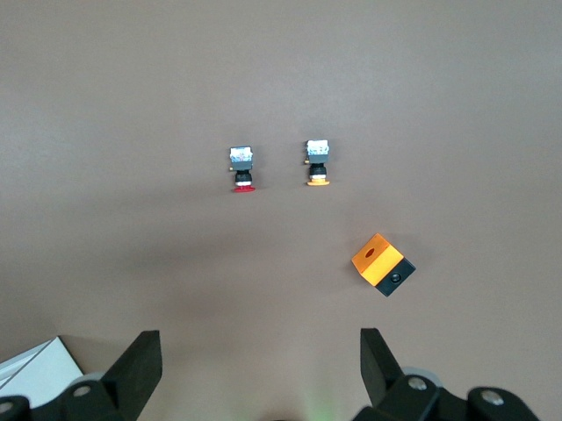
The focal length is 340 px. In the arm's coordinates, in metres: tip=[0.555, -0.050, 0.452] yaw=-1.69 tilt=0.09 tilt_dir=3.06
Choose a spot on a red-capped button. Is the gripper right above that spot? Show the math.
Red-capped button: pixel (243, 168)
Where the gripper would land: (273, 193)
Error right in the picture ≈ -0.049 m
Error up in the picture ≈ 0.047 m
Picture right, in the arm's axes = (cos(yaw), sin(yaw)) = (cos(-1.69), sin(-1.69)) = (-0.119, -0.993)
Picture up, in the arm's axes = (-sin(yaw), cos(yaw)) = (0.993, -0.119)
Move = error right × picture right + error up × picture up = -0.049 × (-0.119, -0.993) + 0.047 × (0.993, -0.119) = (0.053, 0.043) m
New position = tip + move = (0.555, -0.050) + (0.053, 0.043) = (0.608, -0.007) m
Distance to move = √(0.053² + 0.043²) = 0.068 m
Lined up (within 0.02 m)? 0.068 ≥ 0.02, so no
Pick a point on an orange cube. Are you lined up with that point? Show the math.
Orange cube: pixel (382, 263)
Where the gripper would land: (273, 193)
Error right in the picture ≈ 0.182 m
Error up in the picture ≈ -0.110 m
Picture right, in the arm's axes = (cos(yaw), sin(yaw)) = (cos(-1.69), sin(-1.69)) = (-0.119, -0.993)
Picture up, in the arm's axes = (-sin(yaw), cos(yaw)) = (0.993, -0.119)
Move = error right × picture right + error up × picture up = 0.182 × (-0.119, -0.993) + (-0.110) × (0.993, -0.119) = (-0.131, -0.168) m
New position = tip + move = (0.555, -0.050) + (-0.131, -0.168) = (0.424, -0.218) m
Distance to move = √((-0.131)² + (-0.168)²) = 0.213 m
Lined up (within 0.02 m)? 0.213 ≥ 0.02, so no
